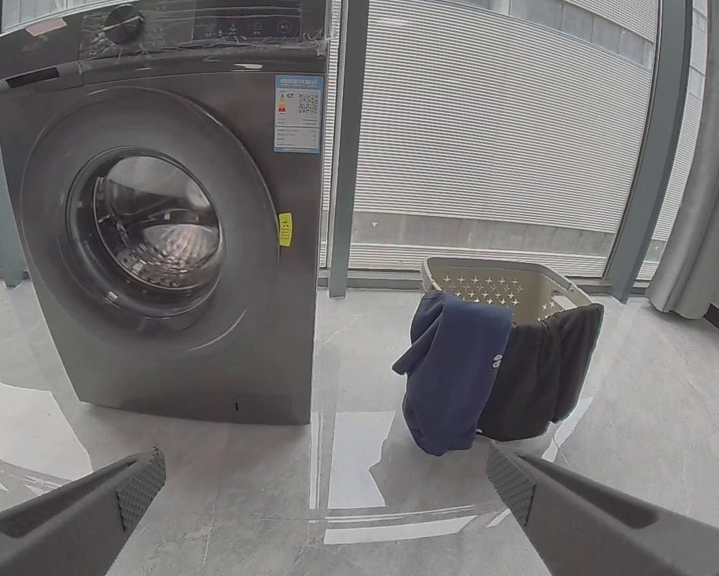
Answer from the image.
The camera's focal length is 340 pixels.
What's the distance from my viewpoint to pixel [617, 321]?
1384 millimetres
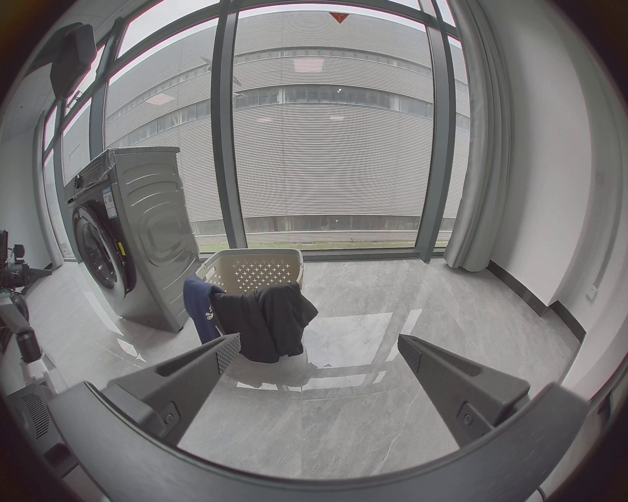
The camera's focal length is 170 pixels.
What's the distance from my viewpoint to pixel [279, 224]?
1243 millimetres
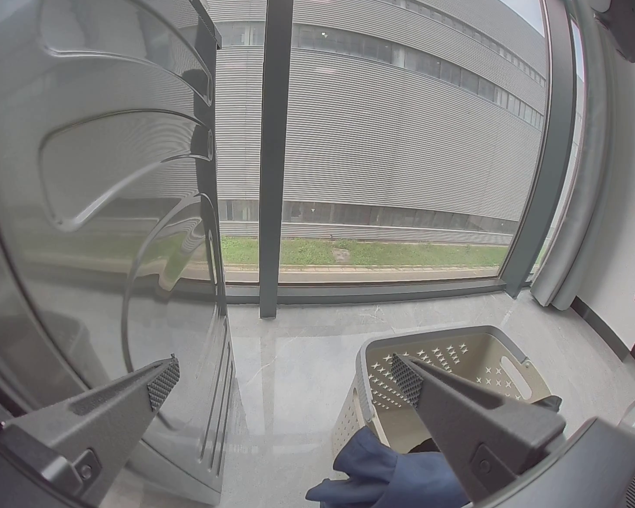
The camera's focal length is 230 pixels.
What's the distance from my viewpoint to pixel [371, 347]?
387 millimetres
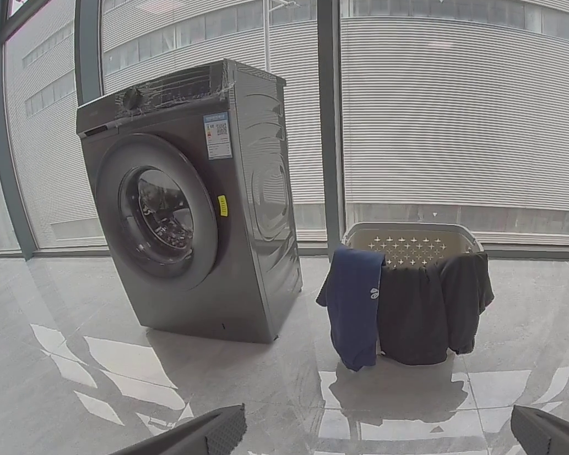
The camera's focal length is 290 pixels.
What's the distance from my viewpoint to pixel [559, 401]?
433 millimetres
